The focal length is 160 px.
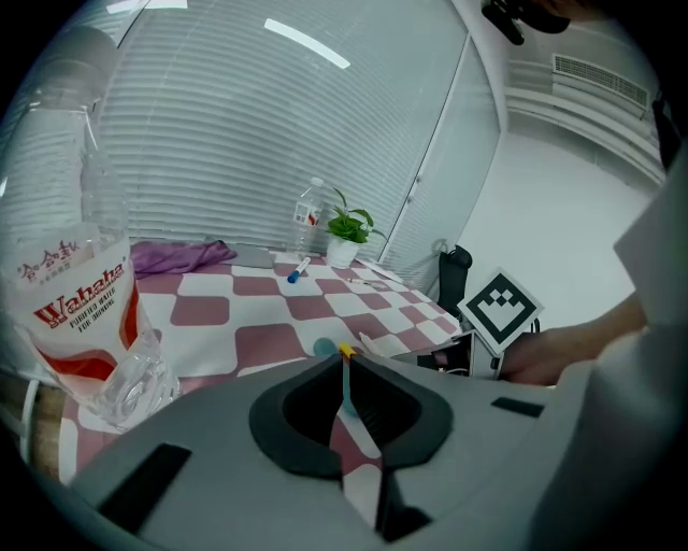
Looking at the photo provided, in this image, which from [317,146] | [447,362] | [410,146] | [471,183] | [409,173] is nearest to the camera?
[447,362]

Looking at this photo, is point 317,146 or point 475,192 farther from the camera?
point 475,192

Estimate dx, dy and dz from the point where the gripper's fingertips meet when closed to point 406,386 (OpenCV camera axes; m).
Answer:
(0.019, -0.004, -0.050)

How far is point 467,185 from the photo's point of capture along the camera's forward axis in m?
1.025

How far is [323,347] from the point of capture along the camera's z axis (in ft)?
0.655

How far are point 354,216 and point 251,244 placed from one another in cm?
39.2

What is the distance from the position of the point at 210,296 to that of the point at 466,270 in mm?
1892

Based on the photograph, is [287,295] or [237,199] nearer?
[287,295]

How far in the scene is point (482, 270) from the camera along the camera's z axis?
1.324m

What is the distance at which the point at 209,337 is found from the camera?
16.1 centimetres

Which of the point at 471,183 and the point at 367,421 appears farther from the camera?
the point at 471,183

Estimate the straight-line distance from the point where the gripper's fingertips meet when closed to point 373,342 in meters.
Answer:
0.175

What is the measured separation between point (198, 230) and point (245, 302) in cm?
29.4

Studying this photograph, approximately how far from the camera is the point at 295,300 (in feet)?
0.970

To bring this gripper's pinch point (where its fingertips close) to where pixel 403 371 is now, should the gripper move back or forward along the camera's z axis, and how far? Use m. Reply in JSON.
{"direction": "back", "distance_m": 0.035}

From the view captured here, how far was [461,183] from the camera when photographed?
3.155 ft

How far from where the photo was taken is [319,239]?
0.587 meters

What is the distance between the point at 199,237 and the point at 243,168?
0.218 metres

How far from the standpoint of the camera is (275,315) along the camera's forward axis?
9.61 inches

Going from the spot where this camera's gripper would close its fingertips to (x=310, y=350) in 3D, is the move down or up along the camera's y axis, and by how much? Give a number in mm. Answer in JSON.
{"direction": "down", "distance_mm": 52}

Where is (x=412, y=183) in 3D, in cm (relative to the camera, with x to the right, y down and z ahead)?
(32.7, -44.2, 69.2)

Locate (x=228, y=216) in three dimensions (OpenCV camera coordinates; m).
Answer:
(-0.316, -0.157, 0.371)

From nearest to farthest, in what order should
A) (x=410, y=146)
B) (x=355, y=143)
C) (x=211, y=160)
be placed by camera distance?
1. (x=211, y=160)
2. (x=355, y=143)
3. (x=410, y=146)

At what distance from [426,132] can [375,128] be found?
1.084ft

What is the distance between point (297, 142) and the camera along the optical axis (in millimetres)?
370

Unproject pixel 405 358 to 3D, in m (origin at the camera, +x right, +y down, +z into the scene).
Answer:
(0.076, 0.105, 0.182)

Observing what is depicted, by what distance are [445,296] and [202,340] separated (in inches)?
60.45
